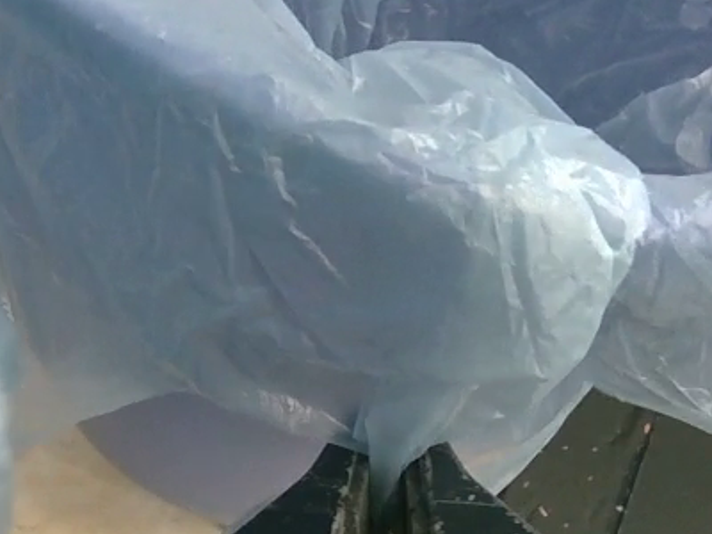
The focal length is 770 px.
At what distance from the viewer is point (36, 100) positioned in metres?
0.103

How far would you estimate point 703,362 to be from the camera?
0.116 m

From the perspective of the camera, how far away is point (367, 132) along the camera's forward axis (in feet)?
0.291

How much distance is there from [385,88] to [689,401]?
72 millimetres

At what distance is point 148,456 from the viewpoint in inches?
12.69

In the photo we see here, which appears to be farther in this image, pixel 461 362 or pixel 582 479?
pixel 582 479

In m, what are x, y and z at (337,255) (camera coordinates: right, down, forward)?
(-0.002, -0.001, 0.095)

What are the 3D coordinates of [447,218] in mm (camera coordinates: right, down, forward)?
(10, -5, 88)

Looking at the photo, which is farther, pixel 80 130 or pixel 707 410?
pixel 707 410

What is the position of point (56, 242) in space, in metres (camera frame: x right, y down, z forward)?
(-0.045, -0.003, 0.117)

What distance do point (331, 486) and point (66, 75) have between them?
0.206ft

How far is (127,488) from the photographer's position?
32.7 centimetres

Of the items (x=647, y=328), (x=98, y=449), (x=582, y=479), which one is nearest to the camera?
(x=647, y=328)

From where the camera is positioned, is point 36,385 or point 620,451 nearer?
point 36,385

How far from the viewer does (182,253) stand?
0.104 m

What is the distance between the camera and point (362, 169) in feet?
0.289

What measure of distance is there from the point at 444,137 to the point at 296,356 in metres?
0.038

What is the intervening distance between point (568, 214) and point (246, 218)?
0.039m

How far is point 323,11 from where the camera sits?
0.857 ft

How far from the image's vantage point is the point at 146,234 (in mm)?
106

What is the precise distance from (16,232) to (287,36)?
54 millimetres

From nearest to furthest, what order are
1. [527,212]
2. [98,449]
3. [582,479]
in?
[527,212] → [98,449] → [582,479]

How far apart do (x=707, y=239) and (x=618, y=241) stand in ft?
0.054
